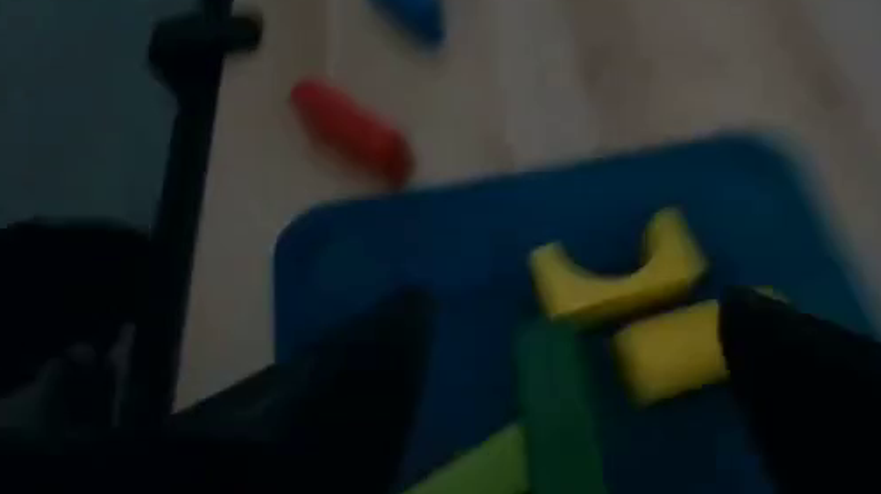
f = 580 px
remaining gripper advance to the yellow arch-shaped block located at 585,298	3.3 inches.
the yellow arch-shaped block located at 585,298 horizontal offset from tool tip	0.5 inches to the right.
